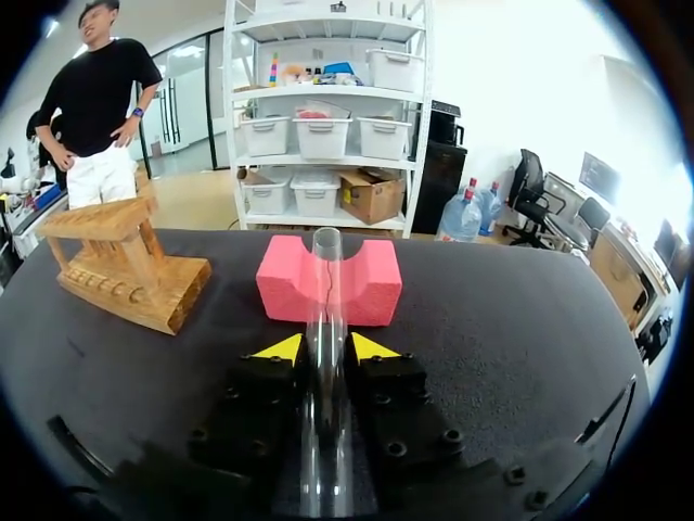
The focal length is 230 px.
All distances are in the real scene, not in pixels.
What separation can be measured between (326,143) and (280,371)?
118.4cm

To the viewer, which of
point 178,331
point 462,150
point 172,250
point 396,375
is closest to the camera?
point 396,375

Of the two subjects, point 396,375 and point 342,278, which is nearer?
point 396,375

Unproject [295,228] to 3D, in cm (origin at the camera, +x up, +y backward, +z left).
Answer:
(16.6, -156.8, 25.8)

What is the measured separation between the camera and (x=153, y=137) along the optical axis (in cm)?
284.5

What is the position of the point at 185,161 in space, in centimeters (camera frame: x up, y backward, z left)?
(154.1, -306.7, 247.9)

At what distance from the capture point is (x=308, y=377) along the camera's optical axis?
9.4cm

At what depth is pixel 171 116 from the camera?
8.308 ft

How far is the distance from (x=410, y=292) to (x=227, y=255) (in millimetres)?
158

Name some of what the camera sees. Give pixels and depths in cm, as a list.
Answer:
- foam block [369, 284]: 11.9 cm
- test tube [325, 314]: 11.3 cm

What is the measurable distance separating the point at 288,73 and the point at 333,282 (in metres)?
1.387

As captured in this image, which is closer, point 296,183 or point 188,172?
point 296,183

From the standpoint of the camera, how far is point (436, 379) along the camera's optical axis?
107mm

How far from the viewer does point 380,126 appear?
3.508 ft

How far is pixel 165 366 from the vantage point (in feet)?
0.329

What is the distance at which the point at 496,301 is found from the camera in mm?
153

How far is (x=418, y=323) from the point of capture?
5.52 inches

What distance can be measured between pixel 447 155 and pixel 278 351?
1580mm
